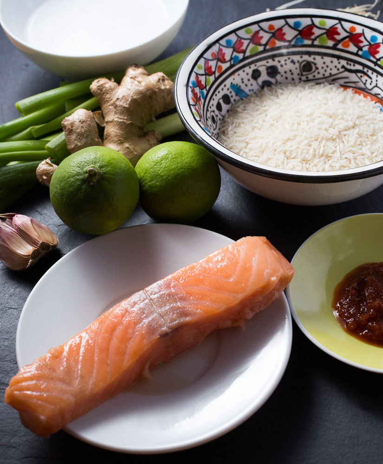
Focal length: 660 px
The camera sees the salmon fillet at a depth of 14 in.
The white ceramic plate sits 14 in from the camera.
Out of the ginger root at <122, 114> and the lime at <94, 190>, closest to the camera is the lime.
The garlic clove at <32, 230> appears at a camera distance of 17 in.
